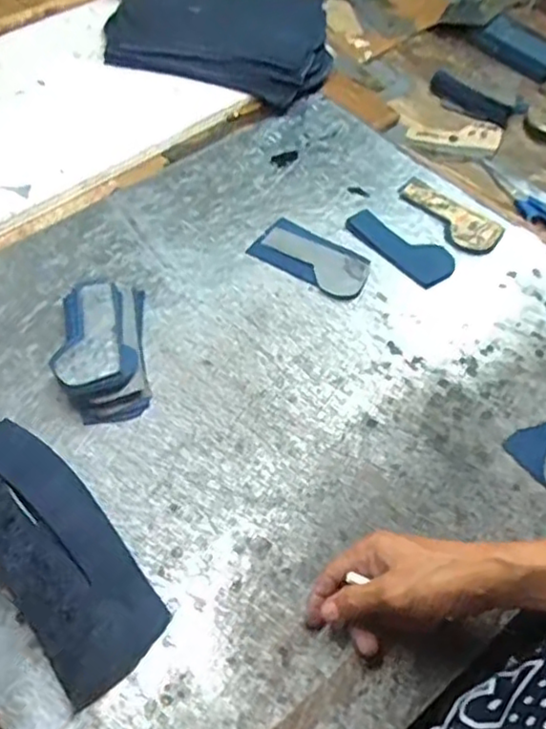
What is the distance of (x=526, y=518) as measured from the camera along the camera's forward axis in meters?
0.560

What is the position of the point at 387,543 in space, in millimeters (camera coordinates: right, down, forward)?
(85, 133, 485)

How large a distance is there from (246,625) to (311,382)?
236mm

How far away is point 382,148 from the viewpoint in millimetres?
853

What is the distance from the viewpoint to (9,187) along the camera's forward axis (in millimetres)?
793

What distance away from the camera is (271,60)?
871 mm

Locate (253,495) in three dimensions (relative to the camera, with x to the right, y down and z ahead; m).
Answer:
(-0.017, 0.116, 0.577)

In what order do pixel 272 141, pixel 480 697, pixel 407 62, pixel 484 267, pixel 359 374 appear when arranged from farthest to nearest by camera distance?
1. pixel 407 62
2. pixel 272 141
3. pixel 484 267
4. pixel 359 374
5. pixel 480 697

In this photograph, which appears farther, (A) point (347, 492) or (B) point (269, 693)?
(A) point (347, 492)

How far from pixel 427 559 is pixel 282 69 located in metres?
0.674

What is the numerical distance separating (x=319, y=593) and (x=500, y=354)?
0.312 m

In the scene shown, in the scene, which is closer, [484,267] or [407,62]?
[484,267]

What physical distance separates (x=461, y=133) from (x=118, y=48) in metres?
0.479

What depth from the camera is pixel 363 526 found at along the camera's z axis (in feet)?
1.835

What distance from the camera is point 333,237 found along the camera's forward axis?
2.488 ft

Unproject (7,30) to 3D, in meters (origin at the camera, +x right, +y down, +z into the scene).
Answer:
(-0.369, -0.464, 0.917)

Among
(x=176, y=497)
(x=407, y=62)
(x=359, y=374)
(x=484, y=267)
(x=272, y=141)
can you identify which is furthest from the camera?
(x=407, y=62)

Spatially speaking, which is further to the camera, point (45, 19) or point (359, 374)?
point (45, 19)

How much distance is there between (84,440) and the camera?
0.607m

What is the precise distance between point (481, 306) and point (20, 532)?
19.73 inches

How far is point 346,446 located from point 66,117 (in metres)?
0.580

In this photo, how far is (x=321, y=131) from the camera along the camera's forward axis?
0.876m

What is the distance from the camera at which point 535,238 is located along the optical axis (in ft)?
2.500
